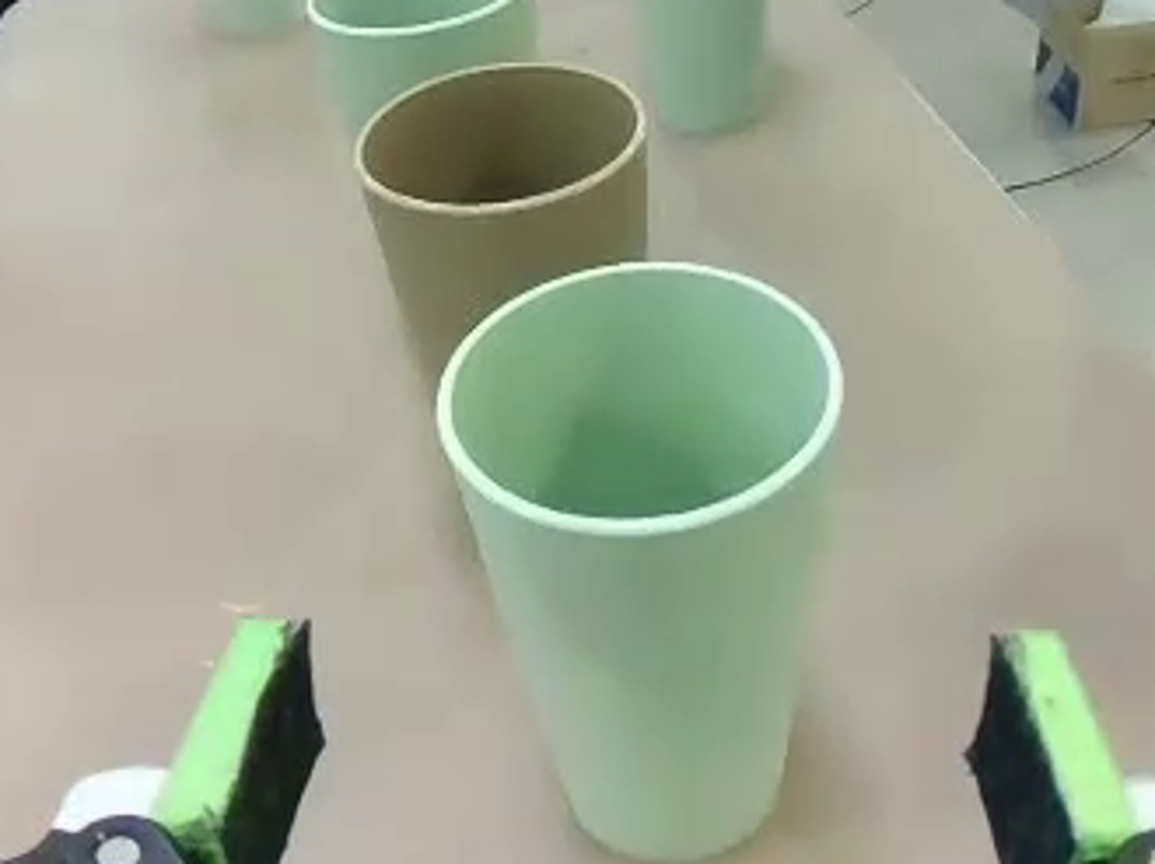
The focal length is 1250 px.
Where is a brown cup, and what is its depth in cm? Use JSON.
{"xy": [537, 204], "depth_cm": 33.4}
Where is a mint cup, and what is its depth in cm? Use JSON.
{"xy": [638, 418], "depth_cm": 32.3}
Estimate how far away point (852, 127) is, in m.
0.665
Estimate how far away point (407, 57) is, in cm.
44.1
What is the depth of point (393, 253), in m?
0.362
